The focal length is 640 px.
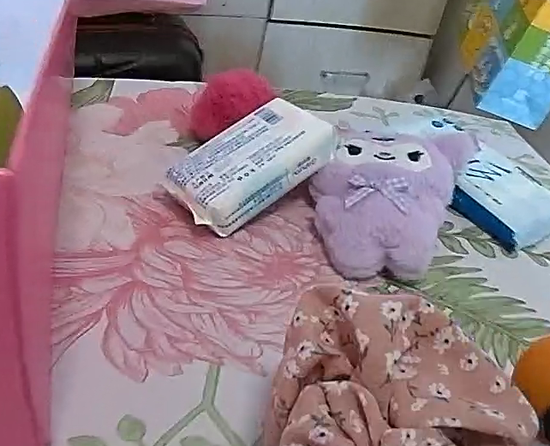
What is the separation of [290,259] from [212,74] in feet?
2.868

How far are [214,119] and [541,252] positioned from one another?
0.663ft

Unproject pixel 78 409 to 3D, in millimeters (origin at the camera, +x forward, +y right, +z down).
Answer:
(207, -69, 62)

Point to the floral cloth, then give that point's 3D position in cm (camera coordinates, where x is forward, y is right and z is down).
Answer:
[392, 387], at (14.2, 2.7, 3.8)

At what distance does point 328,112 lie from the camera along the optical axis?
0.445 m

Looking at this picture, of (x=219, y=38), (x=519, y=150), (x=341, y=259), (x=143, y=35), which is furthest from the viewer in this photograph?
(x=219, y=38)

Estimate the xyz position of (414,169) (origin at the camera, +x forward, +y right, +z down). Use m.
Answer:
(0.314, 0.069, -0.028)

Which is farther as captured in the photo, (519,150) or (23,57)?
(519,150)

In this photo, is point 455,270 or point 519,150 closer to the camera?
point 455,270

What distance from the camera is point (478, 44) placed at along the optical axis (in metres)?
0.883

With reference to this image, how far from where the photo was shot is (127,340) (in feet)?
0.781

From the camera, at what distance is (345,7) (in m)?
1.111

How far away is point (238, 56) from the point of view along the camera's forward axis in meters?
1.114

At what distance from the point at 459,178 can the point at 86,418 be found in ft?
0.819

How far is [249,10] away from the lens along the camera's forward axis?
41.93 inches

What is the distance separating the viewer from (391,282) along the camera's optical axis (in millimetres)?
297

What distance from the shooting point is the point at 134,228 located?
0.971 ft

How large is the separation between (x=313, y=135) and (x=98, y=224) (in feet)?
0.368
